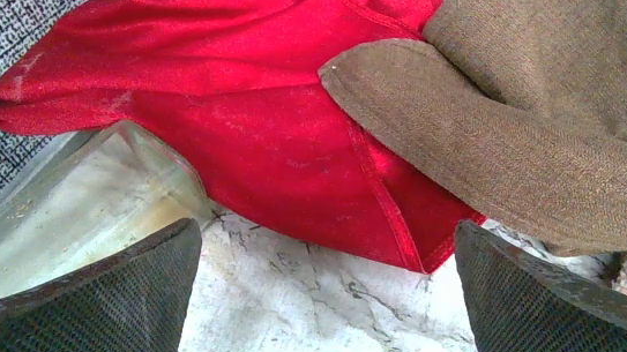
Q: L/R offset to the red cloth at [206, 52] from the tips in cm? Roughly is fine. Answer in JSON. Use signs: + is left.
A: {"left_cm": 7}
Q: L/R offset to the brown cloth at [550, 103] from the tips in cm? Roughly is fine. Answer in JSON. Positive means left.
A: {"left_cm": -13}
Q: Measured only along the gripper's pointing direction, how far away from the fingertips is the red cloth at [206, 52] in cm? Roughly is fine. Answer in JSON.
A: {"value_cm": 17}
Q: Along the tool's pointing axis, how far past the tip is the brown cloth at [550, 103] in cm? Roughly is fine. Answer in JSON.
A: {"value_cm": 11}
